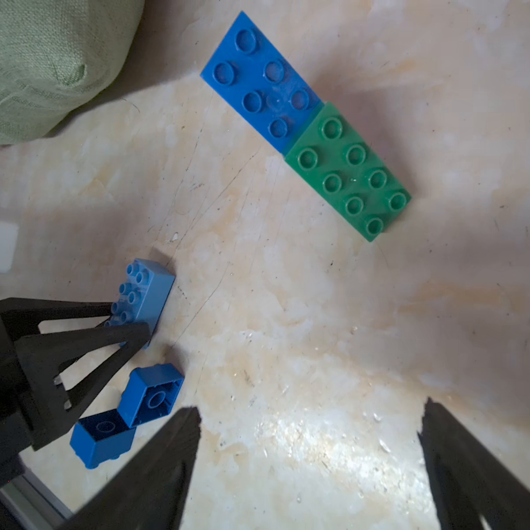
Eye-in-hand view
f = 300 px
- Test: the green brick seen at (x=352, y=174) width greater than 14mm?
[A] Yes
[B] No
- A
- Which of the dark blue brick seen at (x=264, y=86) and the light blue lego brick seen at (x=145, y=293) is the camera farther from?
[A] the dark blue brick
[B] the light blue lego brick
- B
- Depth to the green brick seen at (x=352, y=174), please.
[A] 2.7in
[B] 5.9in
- B
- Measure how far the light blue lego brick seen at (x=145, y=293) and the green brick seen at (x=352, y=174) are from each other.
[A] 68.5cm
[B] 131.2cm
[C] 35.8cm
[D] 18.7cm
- D
